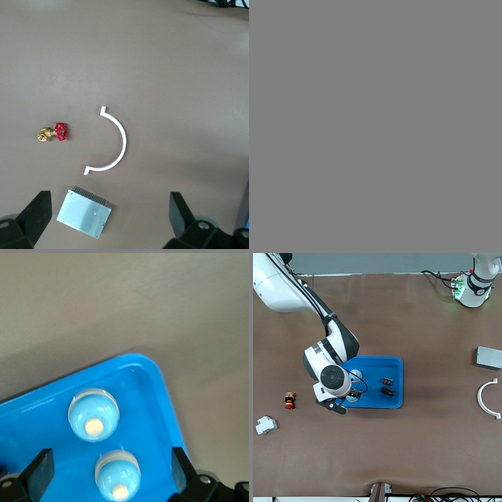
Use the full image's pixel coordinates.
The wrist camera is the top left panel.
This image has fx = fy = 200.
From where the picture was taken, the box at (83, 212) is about 55.2cm away.
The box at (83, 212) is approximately 13.1cm in width.
